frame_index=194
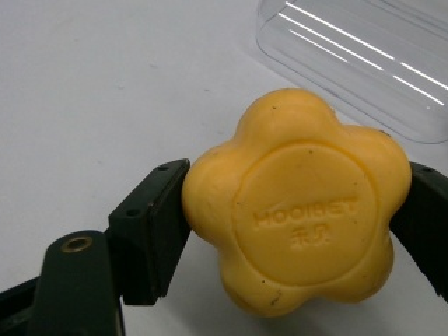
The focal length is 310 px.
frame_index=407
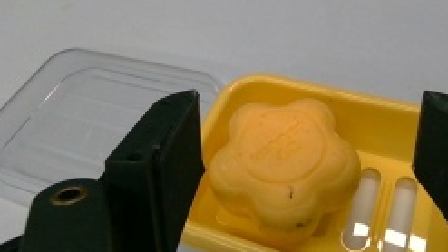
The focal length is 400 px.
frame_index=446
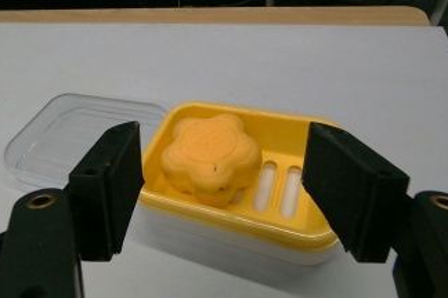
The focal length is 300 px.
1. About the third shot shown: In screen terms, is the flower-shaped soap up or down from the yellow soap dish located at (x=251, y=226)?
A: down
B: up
B
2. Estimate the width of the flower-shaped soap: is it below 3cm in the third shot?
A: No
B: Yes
A
